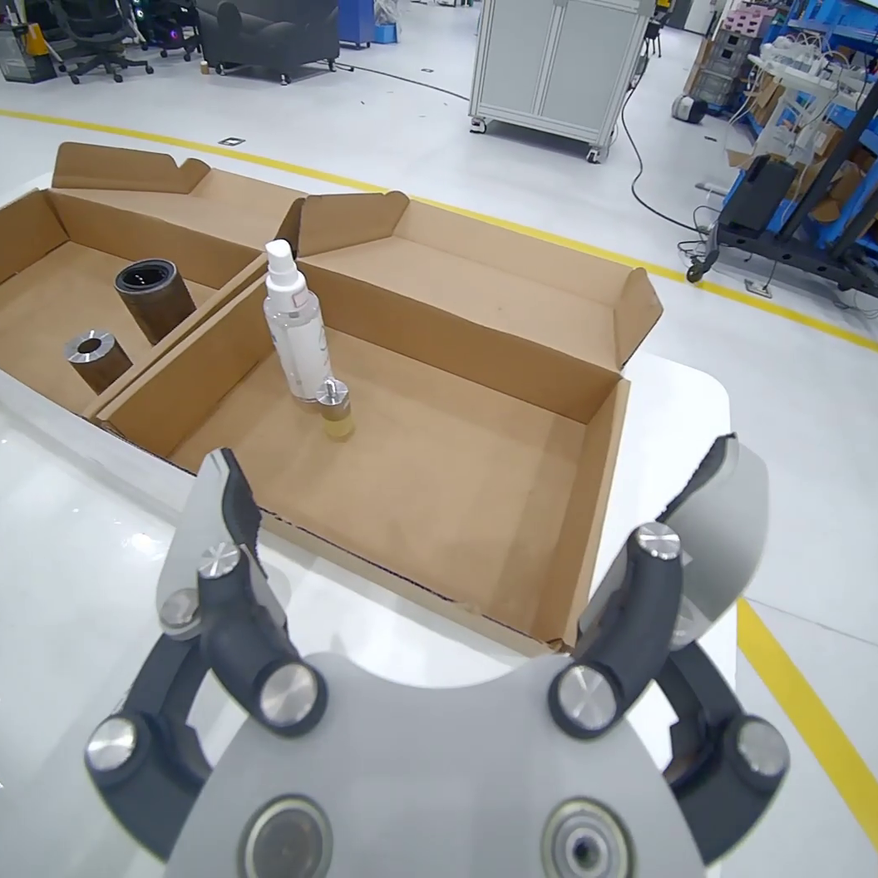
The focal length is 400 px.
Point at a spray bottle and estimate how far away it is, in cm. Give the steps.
Pixel: (296, 323)
Edges: (270, 329), (321, 312)
Size in pixels = √((321 − 270)² + (329 − 312)²) = 54 px
Physical size ≈ 4.1 cm
Depth = focal length × physical size ÷ size in pixels = 400 × 4.1 ÷ 54 = 30.4 cm
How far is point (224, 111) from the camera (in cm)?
242.1
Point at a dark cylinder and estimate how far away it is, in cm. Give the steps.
Pixel: (150, 300)
Edges: (129, 312), (182, 279)
Size in pixels = √((182 − 129)² + (312 − 279)²) = 62 px
Physical size ≈ 5.3 cm
Depth = focal length × physical size ÷ size in pixels = 400 × 5.3 ÷ 62 = 34.2 cm
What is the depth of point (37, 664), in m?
0.228
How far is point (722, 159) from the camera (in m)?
2.694
